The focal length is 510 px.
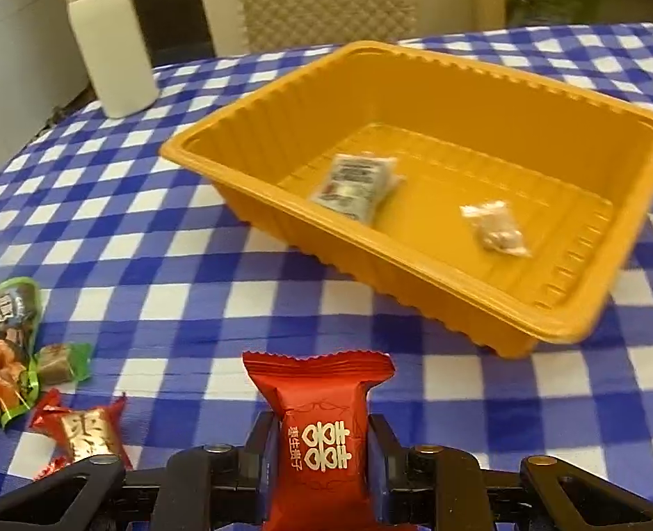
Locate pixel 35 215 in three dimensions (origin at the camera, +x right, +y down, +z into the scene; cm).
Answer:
(-26.2, -4.9, 41.7)

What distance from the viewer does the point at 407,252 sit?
217 millimetres

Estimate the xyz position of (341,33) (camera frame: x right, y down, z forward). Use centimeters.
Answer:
(3.6, -56.7, 117.9)

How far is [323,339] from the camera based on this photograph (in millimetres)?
271

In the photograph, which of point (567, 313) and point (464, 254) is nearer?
point (567, 313)

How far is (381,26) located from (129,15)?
2.651 ft

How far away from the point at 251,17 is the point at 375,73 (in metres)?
0.902

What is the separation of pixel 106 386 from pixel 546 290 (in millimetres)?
254

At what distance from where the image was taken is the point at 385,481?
93mm

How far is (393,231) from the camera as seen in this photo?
32.8 centimetres

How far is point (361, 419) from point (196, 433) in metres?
0.138

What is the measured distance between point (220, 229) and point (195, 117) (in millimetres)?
196

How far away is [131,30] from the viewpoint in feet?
1.631

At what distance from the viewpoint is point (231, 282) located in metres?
0.312

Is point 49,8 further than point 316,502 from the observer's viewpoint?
Yes

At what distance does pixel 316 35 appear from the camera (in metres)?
1.188

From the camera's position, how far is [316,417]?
13.3 centimetres

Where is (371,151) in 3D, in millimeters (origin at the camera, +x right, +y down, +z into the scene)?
(35, -90, 403)

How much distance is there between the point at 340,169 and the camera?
34.7 centimetres

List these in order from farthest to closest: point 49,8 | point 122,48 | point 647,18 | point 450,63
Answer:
1. point 49,8
2. point 647,18
3. point 122,48
4. point 450,63

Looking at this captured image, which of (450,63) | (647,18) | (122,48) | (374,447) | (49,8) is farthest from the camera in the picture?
(49,8)

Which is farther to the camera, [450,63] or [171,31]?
[171,31]

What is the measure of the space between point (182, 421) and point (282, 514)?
13.4 centimetres
